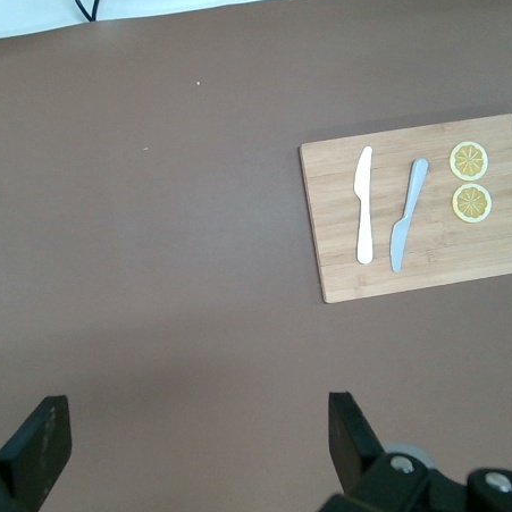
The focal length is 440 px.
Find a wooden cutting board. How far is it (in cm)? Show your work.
Position in the image: (448, 250)
Opposite edges: (407, 128), (432, 285)
Size in the image = √((432 - 407)² + (285 - 128)²) = 159 px
True size ≈ 23.6 cm
Depth = focal length · true size / size in the image = 440 · 23.6 / 159 = 65.3 cm
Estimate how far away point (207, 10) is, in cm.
66.7
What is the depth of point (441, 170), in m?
0.653
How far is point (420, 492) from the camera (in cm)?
9.5
